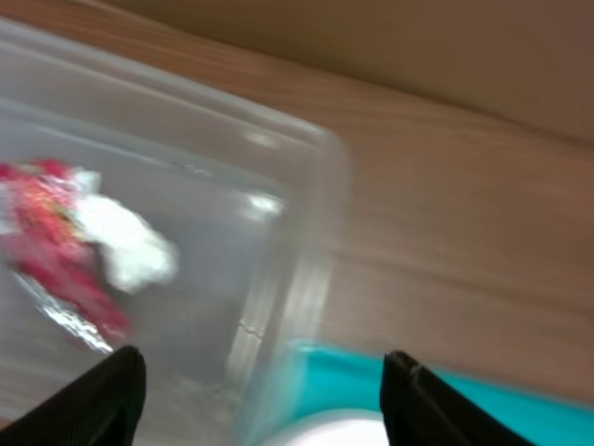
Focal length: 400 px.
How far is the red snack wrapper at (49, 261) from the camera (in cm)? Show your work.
Actual size ~ 11.6 cm
Opposite edges: (22, 164), (70, 332)
Size in the image = sqrt((70 - 22)**2 + (332 - 164)**2) = 175 px
Depth = focal length * actual size / size in the image = 400 * 11.6 / 175 = 26.5 cm
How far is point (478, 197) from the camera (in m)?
0.359
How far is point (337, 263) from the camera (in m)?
0.325
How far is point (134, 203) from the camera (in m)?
0.312
